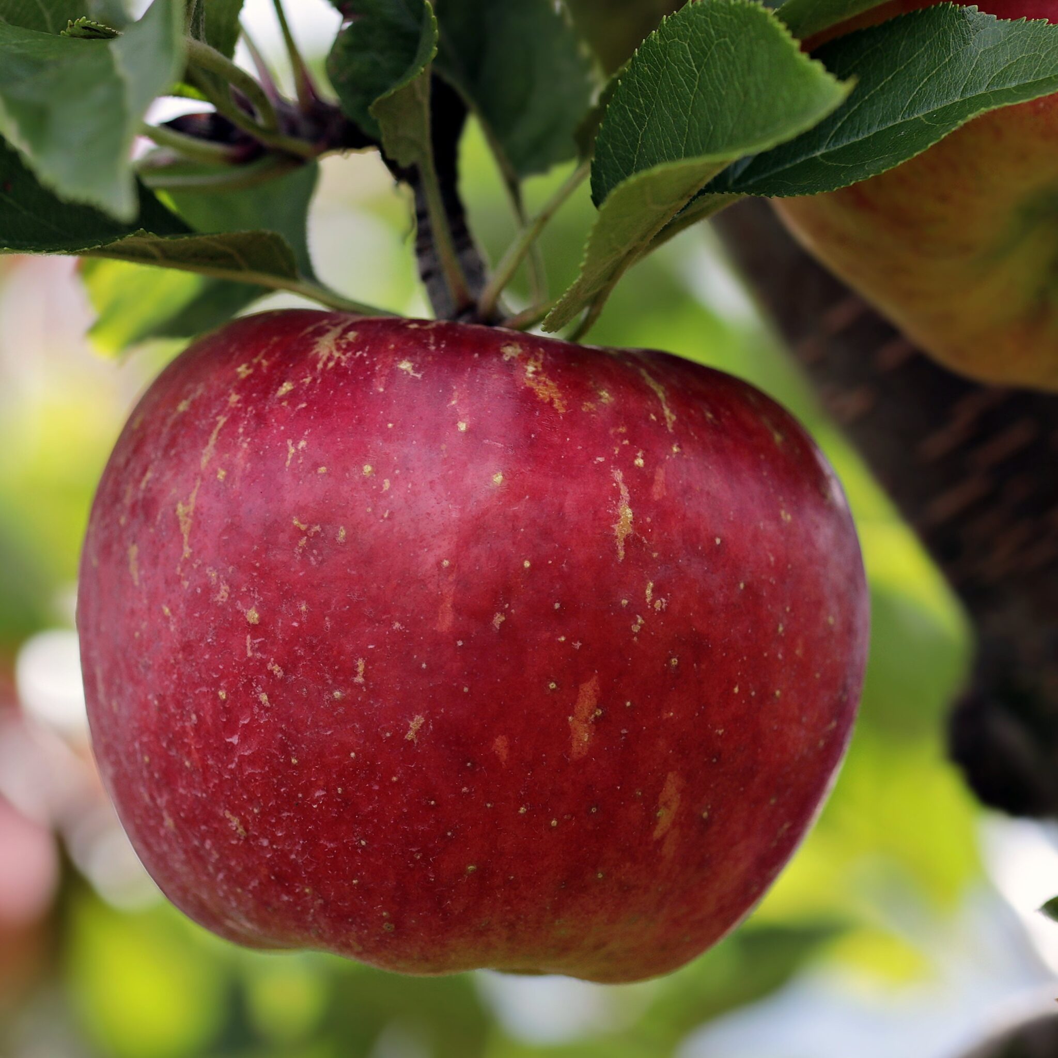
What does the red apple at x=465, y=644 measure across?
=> roughly 7.5 centimeters
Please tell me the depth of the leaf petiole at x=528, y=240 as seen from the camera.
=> roughly 19.6 centimeters
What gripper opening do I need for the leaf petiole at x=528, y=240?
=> roughly 0.2 centimeters
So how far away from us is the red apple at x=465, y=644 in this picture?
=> roughly 17.8 centimeters
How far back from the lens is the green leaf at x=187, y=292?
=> roughly 24.2 centimeters
